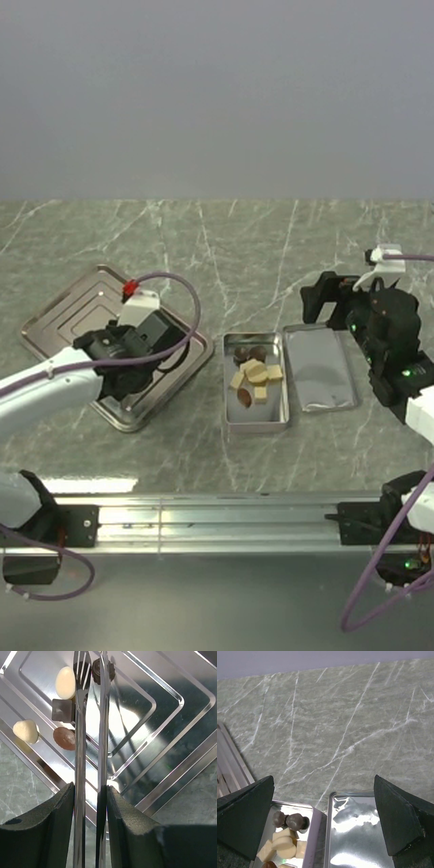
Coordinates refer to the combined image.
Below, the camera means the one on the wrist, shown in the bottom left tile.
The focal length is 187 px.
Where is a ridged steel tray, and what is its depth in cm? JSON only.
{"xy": [175, 746], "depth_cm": 22.0}
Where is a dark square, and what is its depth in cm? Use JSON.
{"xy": [62, 710], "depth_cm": 22.7}
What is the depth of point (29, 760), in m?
0.262
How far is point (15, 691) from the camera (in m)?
0.261
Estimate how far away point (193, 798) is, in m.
0.222
